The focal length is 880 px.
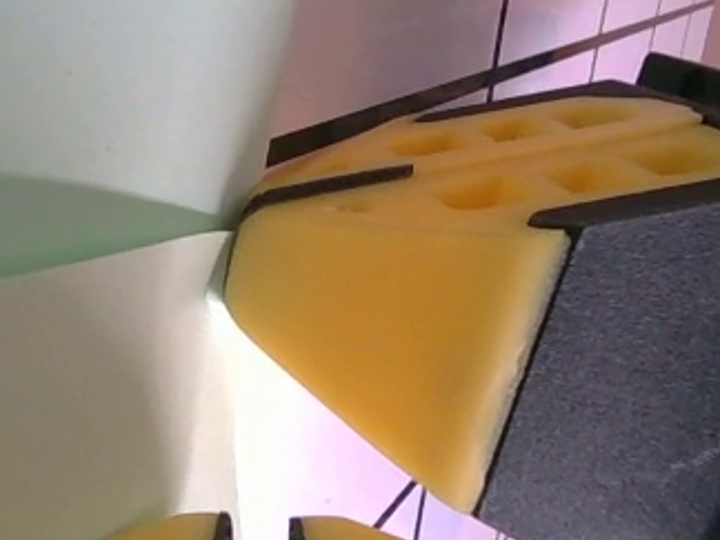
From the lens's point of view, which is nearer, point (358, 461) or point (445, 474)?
point (445, 474)

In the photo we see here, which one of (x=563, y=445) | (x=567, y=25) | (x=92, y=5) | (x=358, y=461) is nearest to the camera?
(x=92, y=5)

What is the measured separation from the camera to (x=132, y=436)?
0.106 m

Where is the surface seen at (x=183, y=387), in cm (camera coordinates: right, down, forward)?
(-2.3, 1.5, 11.4)

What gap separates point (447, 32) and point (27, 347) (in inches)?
4.22

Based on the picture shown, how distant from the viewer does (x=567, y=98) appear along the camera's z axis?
13.6cm

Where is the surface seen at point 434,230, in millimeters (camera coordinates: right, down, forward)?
(8, -4, 96)

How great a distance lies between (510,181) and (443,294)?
0.020 metres

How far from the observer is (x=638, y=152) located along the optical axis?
113 millimetres

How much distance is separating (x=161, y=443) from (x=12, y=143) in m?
0.050

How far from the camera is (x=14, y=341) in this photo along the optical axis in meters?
0.083

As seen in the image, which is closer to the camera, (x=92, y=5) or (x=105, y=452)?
(x=92, y=5)

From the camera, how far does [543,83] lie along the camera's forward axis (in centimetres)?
23.6

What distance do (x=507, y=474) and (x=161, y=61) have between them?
59 millimetres

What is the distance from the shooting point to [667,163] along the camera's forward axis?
0.364 ft

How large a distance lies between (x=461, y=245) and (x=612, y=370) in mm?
22

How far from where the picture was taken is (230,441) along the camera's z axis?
0.425ft

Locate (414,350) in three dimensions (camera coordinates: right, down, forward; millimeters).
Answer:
(6, 9, 98)

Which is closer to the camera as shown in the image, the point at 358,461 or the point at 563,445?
the point at 563,445

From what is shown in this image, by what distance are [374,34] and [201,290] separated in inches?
2.04

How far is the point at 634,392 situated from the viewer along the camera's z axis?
0.329ft

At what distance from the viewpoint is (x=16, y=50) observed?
0.073 metres

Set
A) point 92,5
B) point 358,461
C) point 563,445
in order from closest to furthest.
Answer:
1. point 92,5
2. point 563,445
3. point 358,461
